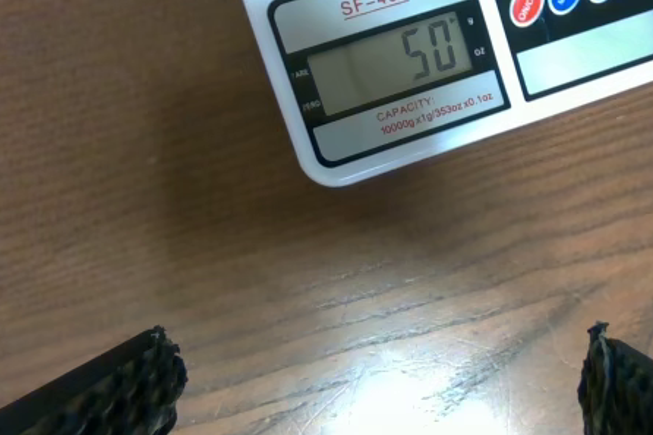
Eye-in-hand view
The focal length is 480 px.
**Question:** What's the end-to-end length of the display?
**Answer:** 5.0 cm.

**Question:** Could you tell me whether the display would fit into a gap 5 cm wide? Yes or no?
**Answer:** Yes.

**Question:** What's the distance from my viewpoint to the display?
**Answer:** 15.4 cm.

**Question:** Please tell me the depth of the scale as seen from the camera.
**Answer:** 15.5 cm.

